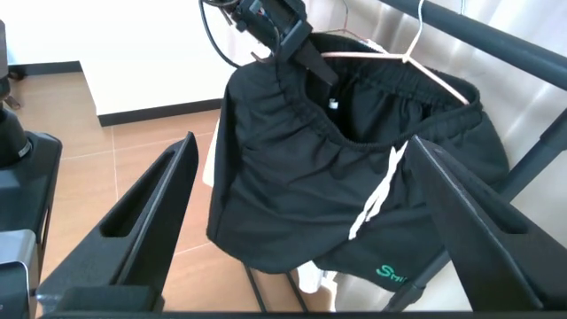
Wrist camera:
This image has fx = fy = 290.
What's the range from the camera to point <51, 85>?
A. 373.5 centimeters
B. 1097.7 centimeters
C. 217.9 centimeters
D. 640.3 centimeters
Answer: C
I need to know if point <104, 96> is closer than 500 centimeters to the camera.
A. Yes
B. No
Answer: A
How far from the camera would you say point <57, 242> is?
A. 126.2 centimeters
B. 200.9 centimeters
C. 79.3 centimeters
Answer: A
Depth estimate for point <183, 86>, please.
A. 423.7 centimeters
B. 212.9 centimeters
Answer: B
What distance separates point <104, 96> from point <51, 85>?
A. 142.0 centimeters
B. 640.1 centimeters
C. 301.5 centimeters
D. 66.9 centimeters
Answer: D
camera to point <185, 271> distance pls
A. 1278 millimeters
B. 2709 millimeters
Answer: A
